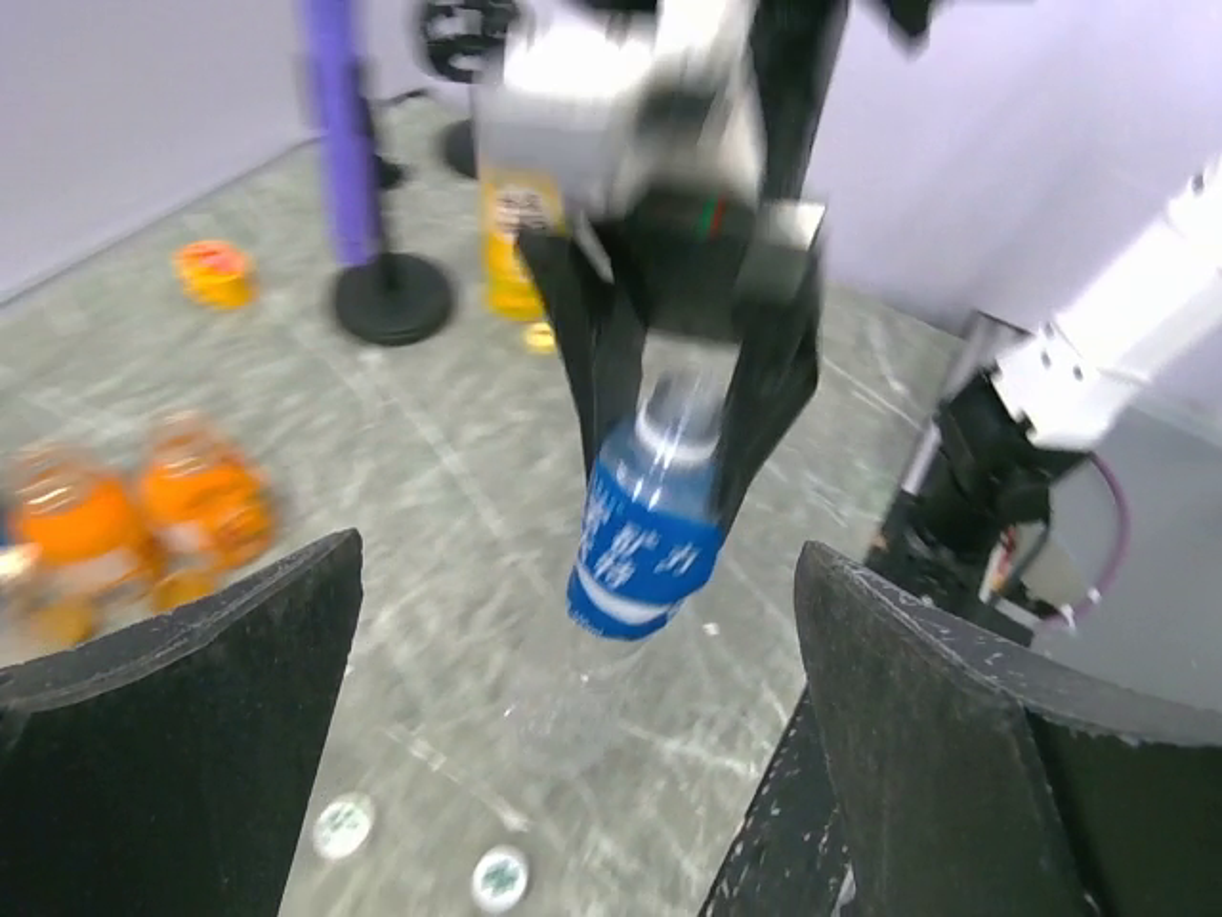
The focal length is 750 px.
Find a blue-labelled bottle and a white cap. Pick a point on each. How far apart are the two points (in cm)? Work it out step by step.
Blue-labelled bottle: at (652, 535), depth ≈ 26.2 cm
White cap: at (503, 874), depth ≈ 40.8 cm
Difference across the image ≈ 21.3 cm
Depth difference = 40.8 - 26.2 = 14.6 cm
Straight-line distance = √(difference across the image² + depth difference²) = √(21.3² + 14.6²) = 25.8 cm
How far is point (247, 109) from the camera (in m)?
0.758
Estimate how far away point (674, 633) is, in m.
0.514
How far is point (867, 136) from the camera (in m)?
0.700
